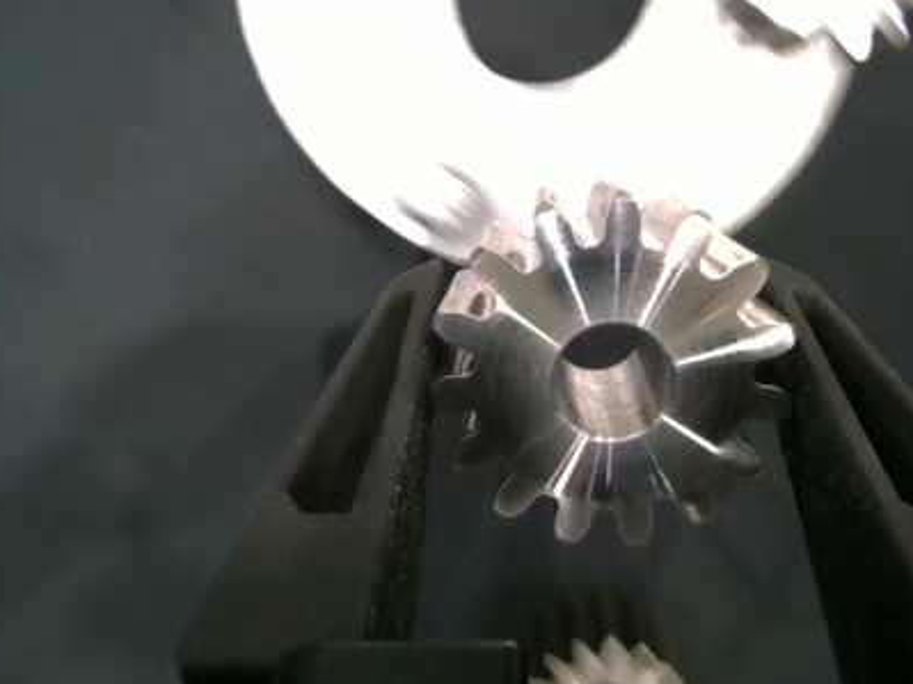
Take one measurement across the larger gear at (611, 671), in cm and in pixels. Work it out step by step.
Actual span ≈ 3.3 cm
Endpoints: (548, 671), (676, 671)
Span in the image = 676 - 548 = 128 px
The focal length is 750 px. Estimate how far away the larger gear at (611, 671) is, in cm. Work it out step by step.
Distance from the camera = focal length * actual span / span in the image = 750 * 3.3 / 128 = 19.3 cm
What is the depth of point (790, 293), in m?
0.10
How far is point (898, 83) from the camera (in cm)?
17.6
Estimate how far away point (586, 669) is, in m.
0.19
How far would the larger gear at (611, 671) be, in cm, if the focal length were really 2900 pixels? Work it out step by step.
Distance from the camera = focal length * actual span / span in the image = 2900 * 3.3 / 128 = 74.8 cm
